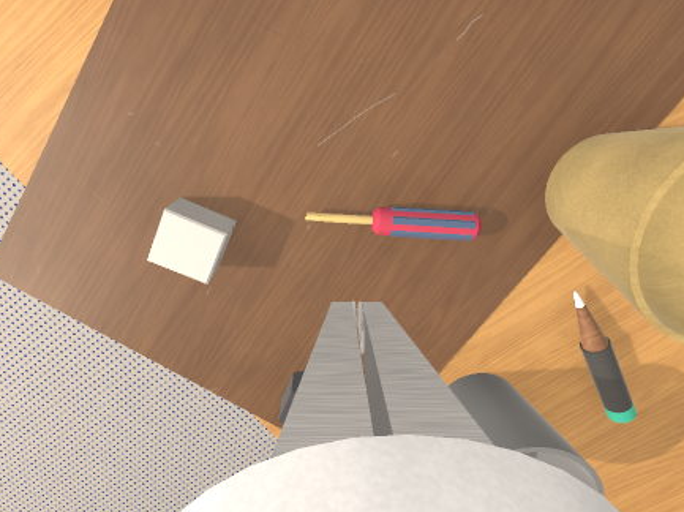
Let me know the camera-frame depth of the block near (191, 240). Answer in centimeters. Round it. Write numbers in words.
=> Twenty-two centimetres
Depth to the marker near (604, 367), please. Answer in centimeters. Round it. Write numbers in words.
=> Twenty-seven centimetres
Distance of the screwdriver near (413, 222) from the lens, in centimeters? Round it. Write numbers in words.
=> Twenty-three centimetres
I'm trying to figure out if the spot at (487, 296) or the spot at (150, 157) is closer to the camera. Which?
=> The spot at (150, 157)
